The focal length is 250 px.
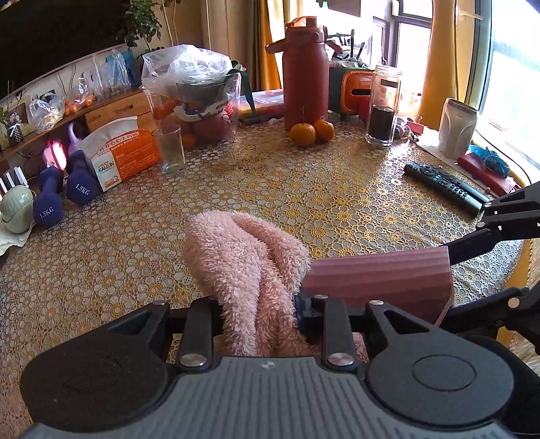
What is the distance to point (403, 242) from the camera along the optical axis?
0.285 metres

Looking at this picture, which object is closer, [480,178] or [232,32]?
[480,178]

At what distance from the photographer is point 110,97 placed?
123.4 centimetres

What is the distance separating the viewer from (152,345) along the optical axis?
65mm

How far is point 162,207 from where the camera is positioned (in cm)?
35.1

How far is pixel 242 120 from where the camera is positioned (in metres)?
0.583

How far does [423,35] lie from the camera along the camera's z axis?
1734mm

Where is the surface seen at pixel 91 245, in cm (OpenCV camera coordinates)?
(-24.8, 2.9, 29.4)

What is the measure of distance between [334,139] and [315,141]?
47 mm

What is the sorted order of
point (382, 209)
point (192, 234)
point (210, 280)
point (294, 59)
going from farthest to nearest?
point (294, 59)
point (382, 209)
point (192, 234)
point (210, 280)

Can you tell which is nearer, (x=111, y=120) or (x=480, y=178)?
(x=480, y=178)

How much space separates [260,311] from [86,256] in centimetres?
30.0

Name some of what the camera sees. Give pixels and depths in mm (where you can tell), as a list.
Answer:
- glass jar (383, 108)
- grey cup (457, 128): 399 mm
- container (381, 280)
- fluffy pink cloth (243, 263): 116 mm
- red flask (305, 71): 438 mm
- dumbbells (82, 186): 347 mm

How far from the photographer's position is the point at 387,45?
205.5 cm

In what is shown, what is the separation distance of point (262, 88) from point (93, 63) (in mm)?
1187

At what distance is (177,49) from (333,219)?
1.278 feet

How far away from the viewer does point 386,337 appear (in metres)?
0.065

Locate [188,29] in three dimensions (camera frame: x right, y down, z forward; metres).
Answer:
(-0.550, -1.363, 1.307)
